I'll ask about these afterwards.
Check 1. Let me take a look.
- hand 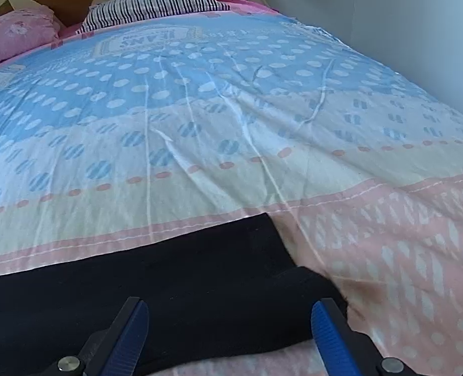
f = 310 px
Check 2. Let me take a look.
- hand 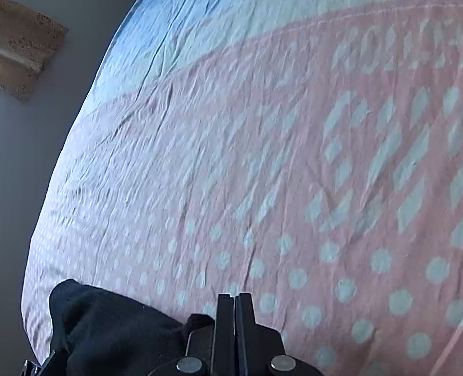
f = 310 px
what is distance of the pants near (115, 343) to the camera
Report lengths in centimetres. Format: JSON {"result_cm": 16.2}
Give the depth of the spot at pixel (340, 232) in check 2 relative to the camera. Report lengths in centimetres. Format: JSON {"result_cm": 11.3}
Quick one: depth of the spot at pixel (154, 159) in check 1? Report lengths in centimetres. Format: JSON {"result_cm": 30.2}
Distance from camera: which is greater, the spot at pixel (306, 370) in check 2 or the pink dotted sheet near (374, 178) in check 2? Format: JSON {"result": "pink dotted sheet near (374, 178) in check 2"}
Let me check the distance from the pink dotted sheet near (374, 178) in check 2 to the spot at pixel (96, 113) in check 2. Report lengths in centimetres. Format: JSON {"result_cm": 39.9}
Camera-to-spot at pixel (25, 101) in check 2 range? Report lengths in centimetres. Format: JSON {"result_cm": 107.1}
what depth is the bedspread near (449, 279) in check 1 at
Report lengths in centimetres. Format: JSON {"result_cm": 16.7}
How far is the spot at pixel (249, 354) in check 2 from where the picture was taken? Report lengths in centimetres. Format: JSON {"result_cm": 7.0}
